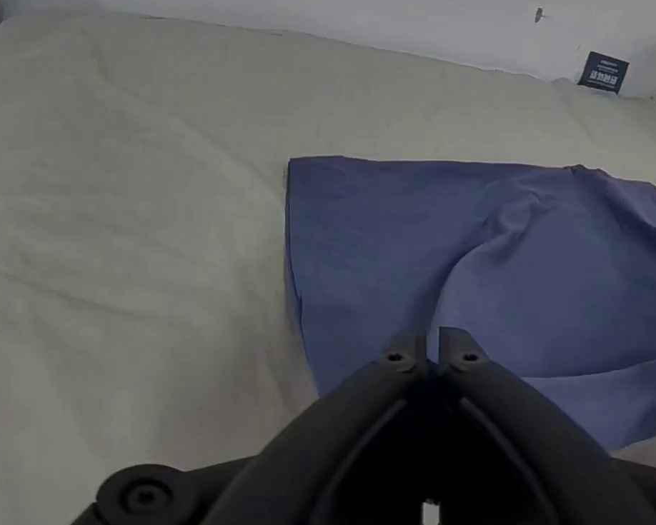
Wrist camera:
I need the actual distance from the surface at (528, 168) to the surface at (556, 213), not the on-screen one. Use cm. 10.9
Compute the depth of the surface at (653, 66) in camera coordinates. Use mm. 929
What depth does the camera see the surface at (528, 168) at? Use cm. 53.6
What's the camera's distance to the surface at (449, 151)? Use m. 0.566
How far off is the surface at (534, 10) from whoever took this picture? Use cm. 84.6
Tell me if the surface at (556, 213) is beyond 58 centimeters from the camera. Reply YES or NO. NO.
